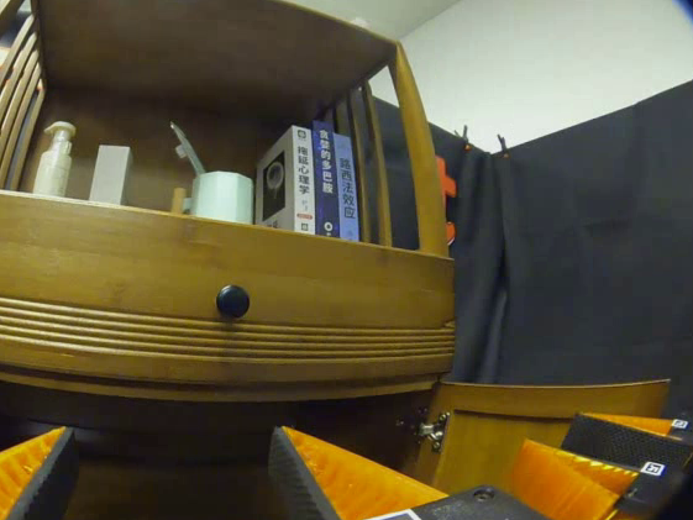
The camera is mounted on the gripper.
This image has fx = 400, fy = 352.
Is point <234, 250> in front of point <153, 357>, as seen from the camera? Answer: no
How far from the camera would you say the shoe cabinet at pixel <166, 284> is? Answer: 9.9 in
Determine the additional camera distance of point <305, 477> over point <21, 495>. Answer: 1.9 in
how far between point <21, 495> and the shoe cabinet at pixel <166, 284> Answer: 8.1 in
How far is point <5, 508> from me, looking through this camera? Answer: 2.0 in
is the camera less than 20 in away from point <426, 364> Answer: yes
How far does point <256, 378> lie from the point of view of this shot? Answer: 10.9 in
